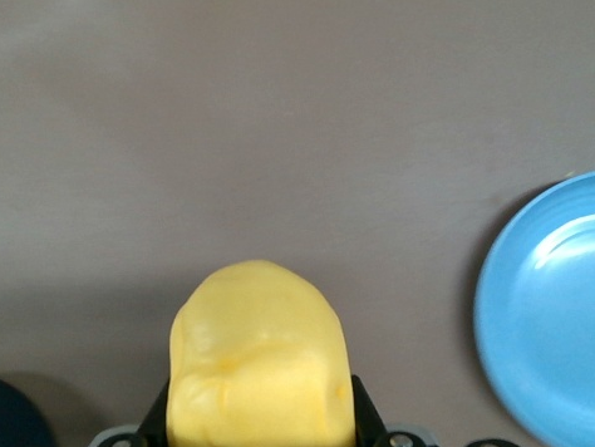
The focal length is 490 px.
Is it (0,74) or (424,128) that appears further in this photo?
(0,74)

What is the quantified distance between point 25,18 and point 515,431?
0.49 metres

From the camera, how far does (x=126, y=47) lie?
1.256 feet

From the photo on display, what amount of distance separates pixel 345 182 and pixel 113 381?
0.23 metres

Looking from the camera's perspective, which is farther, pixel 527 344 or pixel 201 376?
pixel 527 344

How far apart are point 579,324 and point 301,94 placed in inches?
10.17

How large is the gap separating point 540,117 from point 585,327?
153 millimetres

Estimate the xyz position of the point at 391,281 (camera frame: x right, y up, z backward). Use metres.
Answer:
(0.069, -0.043, -0.357)

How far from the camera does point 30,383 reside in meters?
0.38

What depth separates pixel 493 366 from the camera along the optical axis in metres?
0.33

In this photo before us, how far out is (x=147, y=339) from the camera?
1.217 feet

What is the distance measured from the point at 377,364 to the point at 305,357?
0.25m

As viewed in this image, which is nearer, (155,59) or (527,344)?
(527,344)

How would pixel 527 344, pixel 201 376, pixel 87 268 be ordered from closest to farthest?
pixel 201 376 < pixel 527 344 < pixel 87 268

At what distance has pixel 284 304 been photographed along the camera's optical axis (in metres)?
0.14

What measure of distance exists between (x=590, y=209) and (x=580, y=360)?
10.6 centimetres

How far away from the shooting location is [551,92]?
0.35 metres

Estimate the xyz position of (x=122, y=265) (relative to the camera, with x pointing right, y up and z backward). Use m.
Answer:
(-0.135, -0.032, -0.375)

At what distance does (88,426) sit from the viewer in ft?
1.22

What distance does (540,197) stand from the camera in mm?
329

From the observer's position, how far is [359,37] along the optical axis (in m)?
0.37

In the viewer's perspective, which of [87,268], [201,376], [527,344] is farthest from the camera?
[87,268]

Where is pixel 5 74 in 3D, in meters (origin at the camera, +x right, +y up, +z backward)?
(-0.237, 0.121, -0.390)
